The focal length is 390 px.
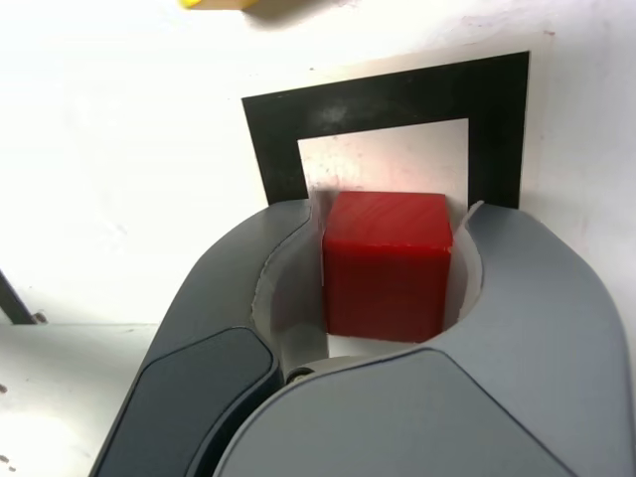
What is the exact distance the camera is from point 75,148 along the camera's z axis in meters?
0.169

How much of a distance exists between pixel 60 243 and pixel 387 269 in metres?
0.173

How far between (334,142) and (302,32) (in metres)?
0.039

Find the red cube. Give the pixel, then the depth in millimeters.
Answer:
(388, 262), 120 millimeters

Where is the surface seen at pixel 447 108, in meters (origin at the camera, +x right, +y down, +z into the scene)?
(0.045, -0.045, 0.132)

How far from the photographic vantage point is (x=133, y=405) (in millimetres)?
64

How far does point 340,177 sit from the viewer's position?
0.152 meters

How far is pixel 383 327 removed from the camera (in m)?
0.131

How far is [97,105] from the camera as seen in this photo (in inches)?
6.16

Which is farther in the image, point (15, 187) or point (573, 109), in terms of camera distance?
point (15, 187)

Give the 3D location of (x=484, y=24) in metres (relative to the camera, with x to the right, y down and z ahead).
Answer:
(0.052, -0.066, 0.118)

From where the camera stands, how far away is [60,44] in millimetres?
147

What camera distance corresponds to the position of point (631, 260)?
0.147 m

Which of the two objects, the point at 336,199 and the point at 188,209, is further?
the point at 188,209

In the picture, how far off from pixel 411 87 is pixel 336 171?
4.0cm

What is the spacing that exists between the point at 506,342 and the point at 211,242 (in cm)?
14.2

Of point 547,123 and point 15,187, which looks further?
point 15,187

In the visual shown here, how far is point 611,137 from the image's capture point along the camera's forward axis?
127 millimetres
